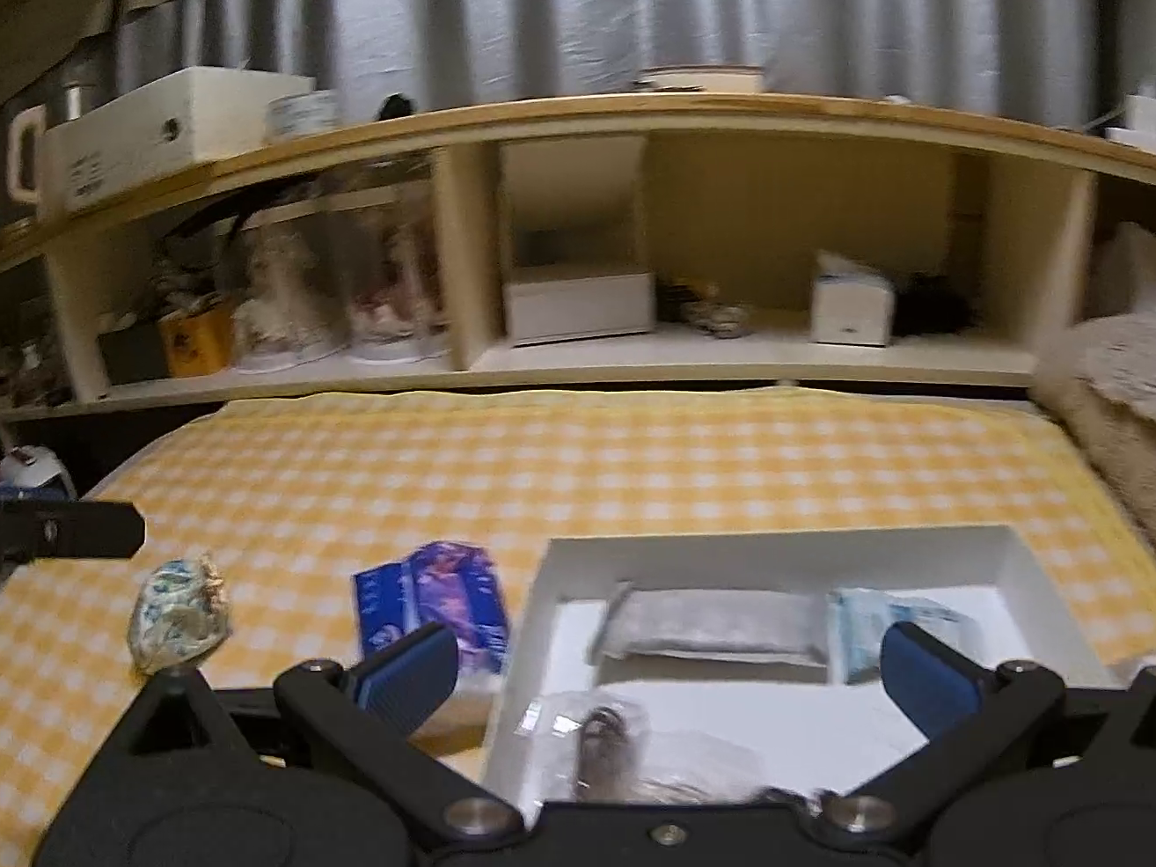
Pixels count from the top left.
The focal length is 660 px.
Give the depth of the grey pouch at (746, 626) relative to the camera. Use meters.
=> 0.379 m
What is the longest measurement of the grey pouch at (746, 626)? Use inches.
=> 5.3 in
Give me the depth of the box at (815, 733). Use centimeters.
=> 33.1 cm
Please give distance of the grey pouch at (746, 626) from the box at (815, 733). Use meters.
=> 0.078 m
